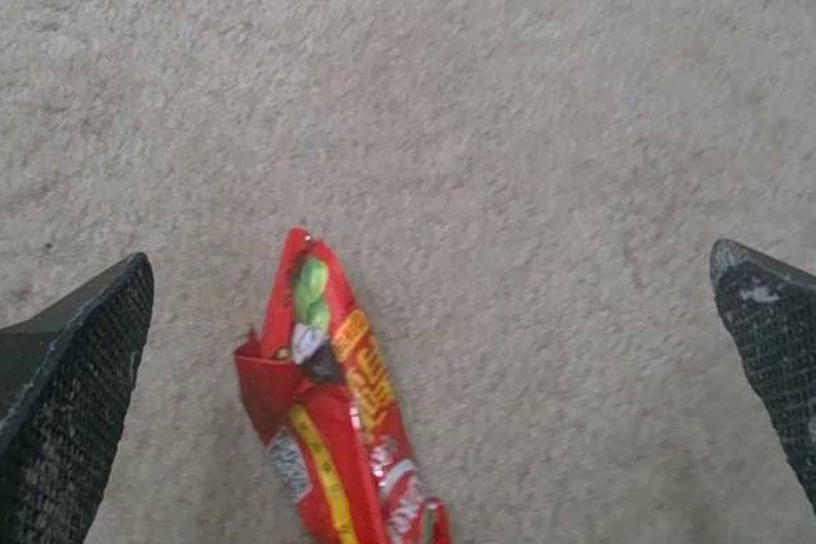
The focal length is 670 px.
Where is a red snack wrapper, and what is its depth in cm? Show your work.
Position in the image: (314, 380)
Endpoints: (281, 473), (402, 423)
Span in pixels = √((402 - 281)² + (473 - 423)²) = 131 px
Actual span ≈ 3.0 cm
Depth = focal length · actual span / span in pixels = 670 · 3.0 / 131 = 15.3 cm
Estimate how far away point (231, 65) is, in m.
0.210
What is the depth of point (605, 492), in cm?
17.3
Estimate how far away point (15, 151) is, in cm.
18.8
